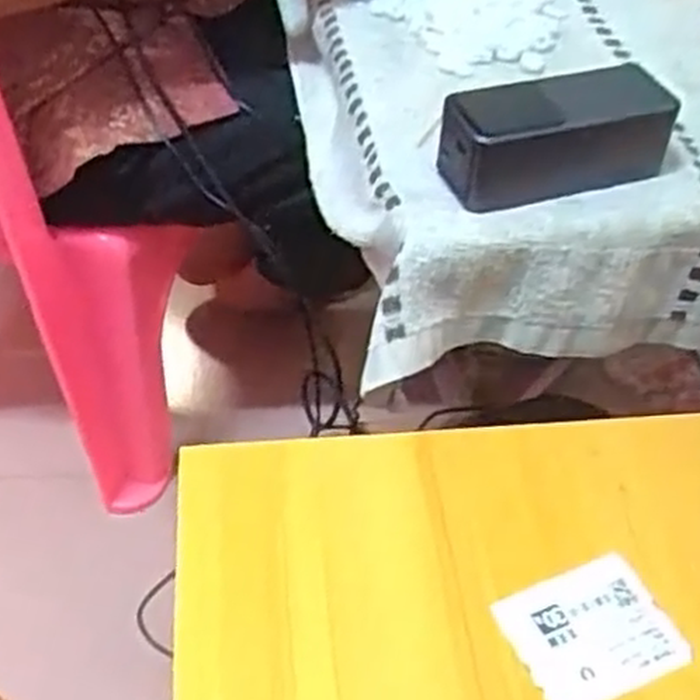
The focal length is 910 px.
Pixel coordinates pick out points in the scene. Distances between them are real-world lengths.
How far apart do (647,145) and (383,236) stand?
155 millimetres

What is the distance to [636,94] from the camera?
1.621 feet

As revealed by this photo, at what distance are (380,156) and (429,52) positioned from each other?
117mm

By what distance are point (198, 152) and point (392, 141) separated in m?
0.21

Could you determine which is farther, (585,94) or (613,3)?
(613,3)

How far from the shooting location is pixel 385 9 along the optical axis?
2.151ft

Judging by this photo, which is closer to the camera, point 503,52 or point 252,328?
point 503,52

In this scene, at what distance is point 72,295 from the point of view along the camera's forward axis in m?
0.84

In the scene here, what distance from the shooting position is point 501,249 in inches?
19.56

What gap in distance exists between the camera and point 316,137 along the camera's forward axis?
0.66m

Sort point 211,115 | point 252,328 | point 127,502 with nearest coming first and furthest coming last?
point 211,115 < point 127,502 < point 252,328

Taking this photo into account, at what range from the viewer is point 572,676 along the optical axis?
32.4cm

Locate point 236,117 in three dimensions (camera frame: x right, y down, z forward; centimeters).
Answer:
(-9.0, -18.5, 72.7)

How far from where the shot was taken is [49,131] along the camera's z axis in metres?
0.70

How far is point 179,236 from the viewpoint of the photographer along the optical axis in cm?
78.1

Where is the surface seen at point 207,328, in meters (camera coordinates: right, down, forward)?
(-0.178, -0.027, 1.134)

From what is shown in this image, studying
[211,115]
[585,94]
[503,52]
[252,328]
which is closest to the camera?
[585,94]

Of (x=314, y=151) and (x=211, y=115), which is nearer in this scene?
(x=314, y=151)

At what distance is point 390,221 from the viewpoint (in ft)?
1.70

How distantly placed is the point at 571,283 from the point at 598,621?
22.5 centimetres

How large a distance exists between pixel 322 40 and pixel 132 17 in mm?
176

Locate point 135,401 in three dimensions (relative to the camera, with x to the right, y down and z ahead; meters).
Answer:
(-0.225, 0.054, 0.952)

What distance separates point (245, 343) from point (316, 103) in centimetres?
49.6
